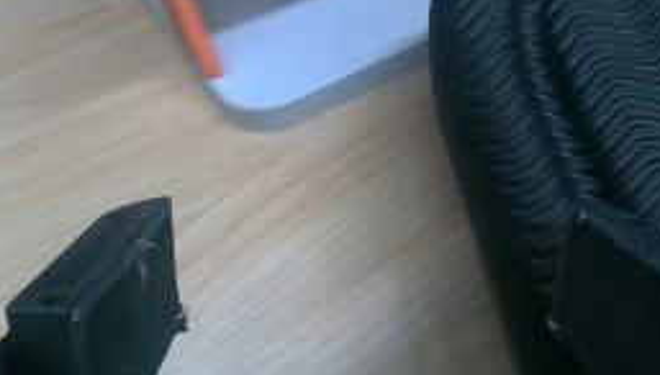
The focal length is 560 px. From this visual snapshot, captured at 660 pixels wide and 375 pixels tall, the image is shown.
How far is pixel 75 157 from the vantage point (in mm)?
220

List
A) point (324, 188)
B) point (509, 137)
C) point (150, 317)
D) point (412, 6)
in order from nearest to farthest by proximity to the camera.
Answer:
1. point (150, 317)
2. point (509, 137)
3. point (324, 188)
4. point (412, 6)

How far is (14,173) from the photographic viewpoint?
21.8 cm

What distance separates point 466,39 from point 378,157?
5.1cm

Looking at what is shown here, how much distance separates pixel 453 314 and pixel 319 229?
52mm

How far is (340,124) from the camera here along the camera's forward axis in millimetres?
219

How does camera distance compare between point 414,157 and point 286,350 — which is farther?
point 414,157

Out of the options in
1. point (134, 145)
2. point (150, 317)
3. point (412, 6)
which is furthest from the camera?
point (412, 6)

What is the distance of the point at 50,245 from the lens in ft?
0.634

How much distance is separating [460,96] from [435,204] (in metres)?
0.038

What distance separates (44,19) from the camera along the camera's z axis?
0.935 feet

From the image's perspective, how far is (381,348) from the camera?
0.159m

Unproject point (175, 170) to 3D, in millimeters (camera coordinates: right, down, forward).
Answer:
(-58, -6, 211)

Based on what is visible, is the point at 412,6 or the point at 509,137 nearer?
the point at 509,137

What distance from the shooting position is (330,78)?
22.1 cm

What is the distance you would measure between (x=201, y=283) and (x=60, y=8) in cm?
19.4

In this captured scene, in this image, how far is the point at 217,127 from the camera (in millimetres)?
224

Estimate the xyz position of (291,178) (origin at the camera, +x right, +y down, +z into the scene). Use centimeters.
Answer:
(-1.4, -0.3, 20.4)

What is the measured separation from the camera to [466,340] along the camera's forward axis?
15.9cm

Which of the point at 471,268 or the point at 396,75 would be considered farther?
the point at 396,75

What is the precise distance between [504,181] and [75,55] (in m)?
0.210

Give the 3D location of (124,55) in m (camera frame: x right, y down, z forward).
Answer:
(-0.096, -0.061, 0.260)
